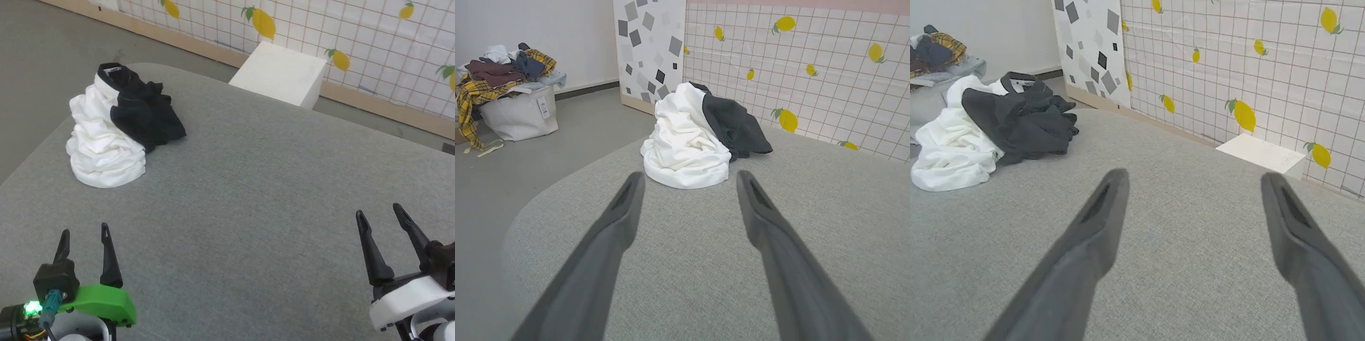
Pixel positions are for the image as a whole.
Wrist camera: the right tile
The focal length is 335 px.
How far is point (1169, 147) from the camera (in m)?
0.50
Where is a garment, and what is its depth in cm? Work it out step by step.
Pixel: (973, 136)
Edges: (957, 189), (959, 79)
Size in the image = sqrt((959 - 957)^2 + (189 - 79)^2) = 110 px
Actual size ≈ 15.1 cm
Distance = focal length * actual size / size in the image = 335 * 15.1 / 110 = 46.0 cm
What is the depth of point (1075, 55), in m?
1.52
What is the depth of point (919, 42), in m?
1.22
